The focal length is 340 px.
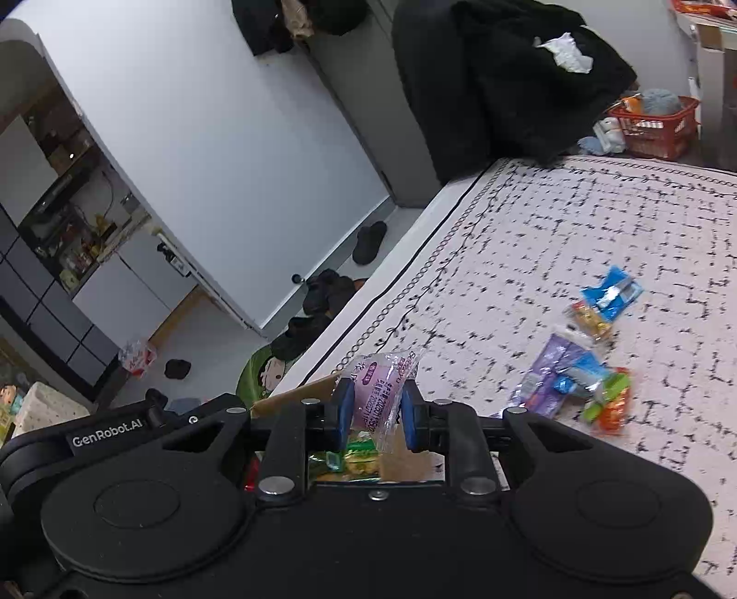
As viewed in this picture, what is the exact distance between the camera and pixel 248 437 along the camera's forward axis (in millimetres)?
83

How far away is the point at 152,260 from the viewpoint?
1.906 m

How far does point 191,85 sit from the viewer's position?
0.923 m

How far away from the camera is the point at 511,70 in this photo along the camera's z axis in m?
0.422

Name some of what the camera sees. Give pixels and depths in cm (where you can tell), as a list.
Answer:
- box (406, 461)
- blue packet (611, 293): 26.8 cm
- clear purple packet (376, 392)

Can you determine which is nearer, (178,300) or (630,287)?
(630,287)

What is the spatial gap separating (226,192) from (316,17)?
718 millimetres

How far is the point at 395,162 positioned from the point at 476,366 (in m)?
1.293

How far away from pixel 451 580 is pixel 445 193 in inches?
22.91

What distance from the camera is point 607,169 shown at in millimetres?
390

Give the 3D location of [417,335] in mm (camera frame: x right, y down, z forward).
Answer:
(45, 36, 396)

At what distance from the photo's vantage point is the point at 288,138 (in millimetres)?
1232

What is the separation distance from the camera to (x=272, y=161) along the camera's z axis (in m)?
1.217

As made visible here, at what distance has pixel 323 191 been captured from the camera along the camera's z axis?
1.392 m

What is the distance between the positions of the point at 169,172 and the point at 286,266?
0.607 meters

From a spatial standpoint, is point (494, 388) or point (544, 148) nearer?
point (494, 388)

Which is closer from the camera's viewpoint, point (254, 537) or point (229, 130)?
point (254, 537)

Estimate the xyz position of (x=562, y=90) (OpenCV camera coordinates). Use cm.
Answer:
(31.5, -36.7, 44.2)
